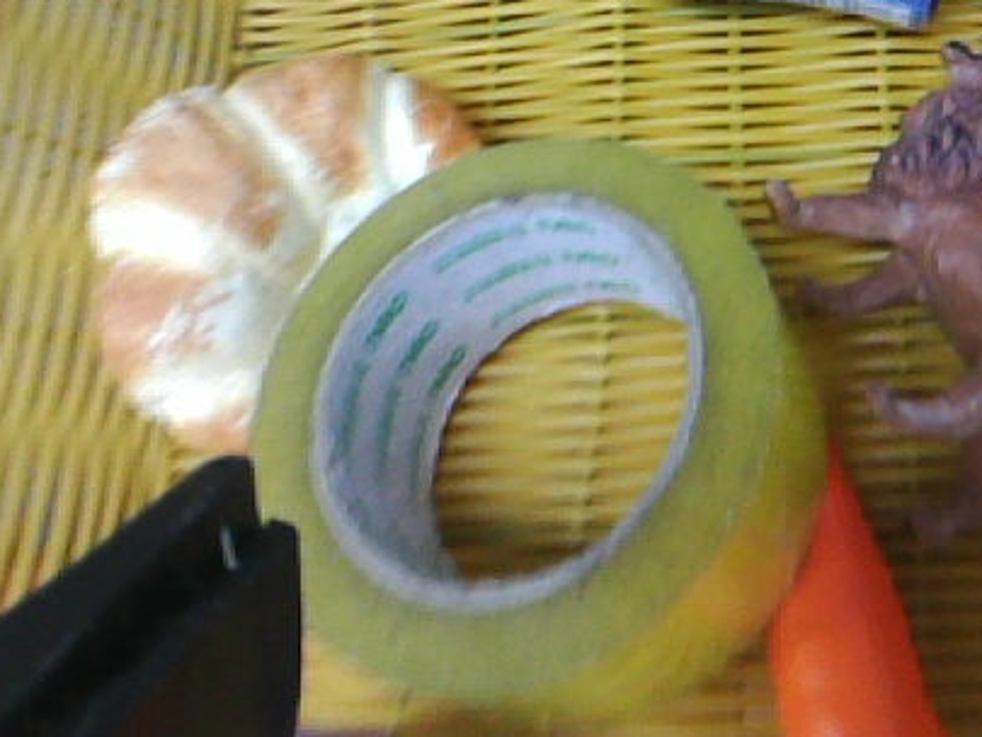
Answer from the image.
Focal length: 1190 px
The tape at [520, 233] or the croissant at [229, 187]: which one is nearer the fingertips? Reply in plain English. Of the tape and the croissant at [229, 187], the fingers are closer to the tape.
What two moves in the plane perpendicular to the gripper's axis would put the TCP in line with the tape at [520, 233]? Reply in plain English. In the tool frame, pointing the fingers straight at the tape at [520, 233] calls for a shift of 2.7 cm to the left and 2.6 cm down.
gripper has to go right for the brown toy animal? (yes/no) Yes.
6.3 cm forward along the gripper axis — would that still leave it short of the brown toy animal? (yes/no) Yes.
